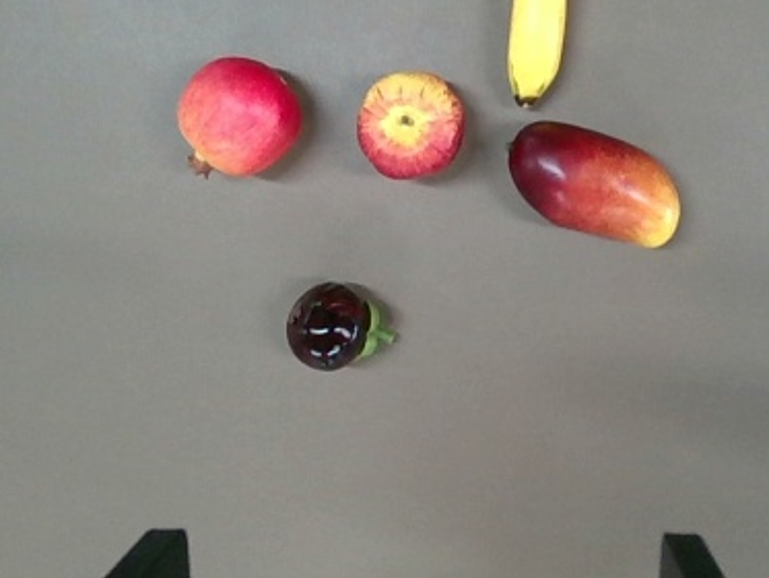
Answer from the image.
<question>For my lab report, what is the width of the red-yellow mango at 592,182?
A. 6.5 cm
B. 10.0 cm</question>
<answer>A.</answer>
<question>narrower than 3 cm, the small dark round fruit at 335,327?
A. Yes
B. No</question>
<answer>B.</answer>
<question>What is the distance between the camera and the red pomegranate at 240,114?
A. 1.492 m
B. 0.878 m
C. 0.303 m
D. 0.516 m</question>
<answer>D.</answer>
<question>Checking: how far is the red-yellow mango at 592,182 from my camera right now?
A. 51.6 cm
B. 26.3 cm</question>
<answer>A.</answer>
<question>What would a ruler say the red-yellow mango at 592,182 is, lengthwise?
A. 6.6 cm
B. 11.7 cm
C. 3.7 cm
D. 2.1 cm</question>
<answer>B.</answer>
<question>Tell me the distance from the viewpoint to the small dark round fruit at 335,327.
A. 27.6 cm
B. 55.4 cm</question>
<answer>B.</answer>
